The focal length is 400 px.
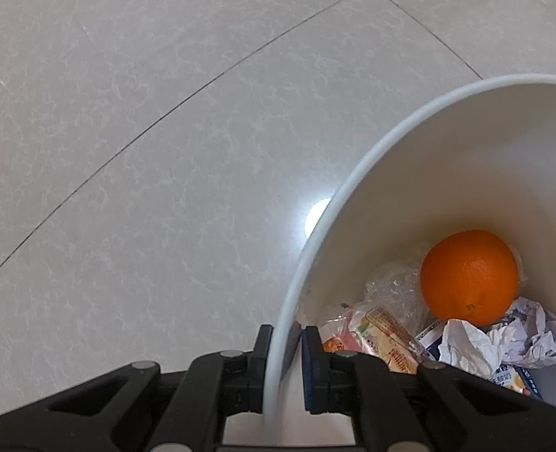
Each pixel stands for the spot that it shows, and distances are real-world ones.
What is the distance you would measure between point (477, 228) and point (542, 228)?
5.0cm

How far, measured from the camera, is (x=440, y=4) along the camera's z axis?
1.432ft

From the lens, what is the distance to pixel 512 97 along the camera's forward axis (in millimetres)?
123

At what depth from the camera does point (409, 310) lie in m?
0.278

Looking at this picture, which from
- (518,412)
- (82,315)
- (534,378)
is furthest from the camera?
(82,315)

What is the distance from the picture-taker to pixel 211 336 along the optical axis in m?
0.354

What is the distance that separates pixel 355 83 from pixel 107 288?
32.9cm

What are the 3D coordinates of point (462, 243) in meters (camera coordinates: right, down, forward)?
(0.126, 0.011, 0.257)

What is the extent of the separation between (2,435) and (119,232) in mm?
350

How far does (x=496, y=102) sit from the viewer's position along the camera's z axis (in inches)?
4.95

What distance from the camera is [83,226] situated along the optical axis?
385 mm

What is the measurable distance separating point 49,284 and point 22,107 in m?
0.238

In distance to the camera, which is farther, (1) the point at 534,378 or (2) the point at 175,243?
(2) the point at 175,243

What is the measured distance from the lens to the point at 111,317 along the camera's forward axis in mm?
362

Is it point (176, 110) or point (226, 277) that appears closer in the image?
point (226, 277)

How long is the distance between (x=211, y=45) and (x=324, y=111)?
0.156 m

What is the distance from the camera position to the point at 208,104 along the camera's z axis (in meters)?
0.409

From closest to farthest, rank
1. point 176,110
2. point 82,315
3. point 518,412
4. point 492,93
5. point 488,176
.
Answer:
point 518,412 → point 492,93 → point 488,176 → point 82,315 → point 176,110

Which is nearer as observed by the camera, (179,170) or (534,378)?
(534,378)

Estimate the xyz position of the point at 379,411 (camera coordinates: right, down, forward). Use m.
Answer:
(0.020, 0.037, 0.073)

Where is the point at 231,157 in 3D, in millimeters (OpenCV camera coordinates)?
(-45, -67, 393)

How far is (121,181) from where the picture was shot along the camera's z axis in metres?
0.394

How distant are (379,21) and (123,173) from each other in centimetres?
33.9
